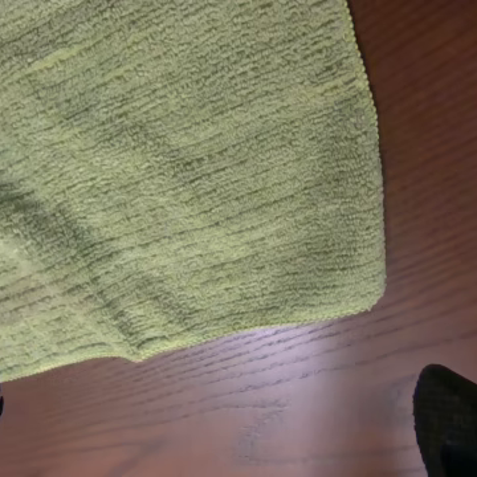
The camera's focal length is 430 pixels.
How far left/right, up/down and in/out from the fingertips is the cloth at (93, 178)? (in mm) 51 millimetres left, 13 millimetres up, 120 millimetres forward
